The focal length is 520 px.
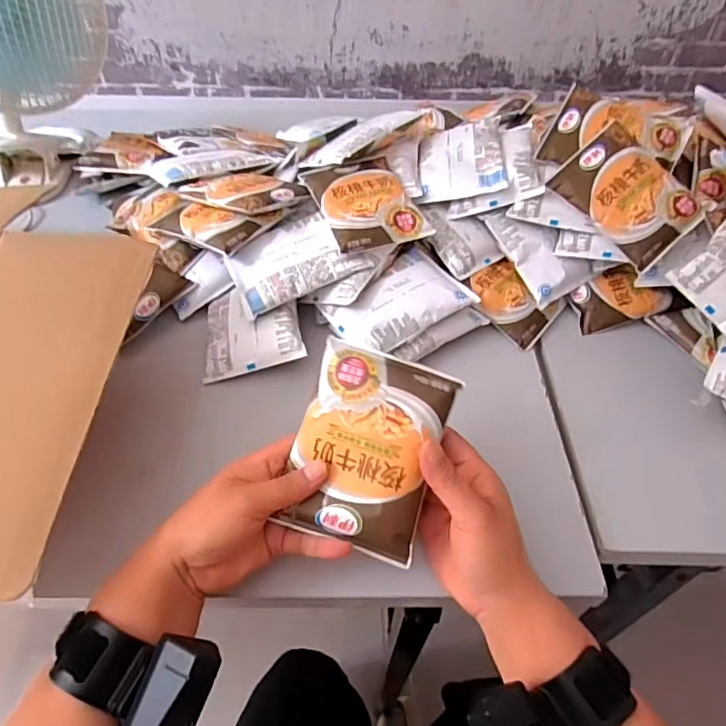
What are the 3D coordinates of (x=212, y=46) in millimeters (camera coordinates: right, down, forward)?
(-289, -606, 1006)

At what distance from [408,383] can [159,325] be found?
0.973 feet

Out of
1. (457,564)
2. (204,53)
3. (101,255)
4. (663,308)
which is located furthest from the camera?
(204,53)

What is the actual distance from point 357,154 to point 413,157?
7.4 cm

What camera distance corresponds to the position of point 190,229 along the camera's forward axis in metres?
0.528

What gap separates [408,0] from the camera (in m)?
0.955

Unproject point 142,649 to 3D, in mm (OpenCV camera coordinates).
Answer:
(-124, 161, 295)

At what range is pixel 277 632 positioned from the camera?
939 mm

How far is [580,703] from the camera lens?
0.955 ft

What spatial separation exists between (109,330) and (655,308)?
52.2 cm

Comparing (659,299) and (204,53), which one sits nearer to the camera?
(659,299)

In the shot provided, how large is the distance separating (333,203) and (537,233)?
0.701ft

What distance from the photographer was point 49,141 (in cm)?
69.6

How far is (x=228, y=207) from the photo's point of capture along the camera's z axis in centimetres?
52.4

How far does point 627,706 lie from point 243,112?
1.148 meters

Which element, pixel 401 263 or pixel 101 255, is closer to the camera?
pixel 101 255

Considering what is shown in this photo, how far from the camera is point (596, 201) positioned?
511 mm

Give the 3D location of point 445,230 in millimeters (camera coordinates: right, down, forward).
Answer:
(86, -139, 552)

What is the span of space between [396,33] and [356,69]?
0.099 metres

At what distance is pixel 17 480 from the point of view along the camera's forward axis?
29.5 centimetres

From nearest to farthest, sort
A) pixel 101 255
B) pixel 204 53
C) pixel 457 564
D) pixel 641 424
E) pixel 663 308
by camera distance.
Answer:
pixel 457 564
pixel 101 255
pixel 641 424
pixel 663 308
pixel 204 53

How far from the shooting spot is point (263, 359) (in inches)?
19.10
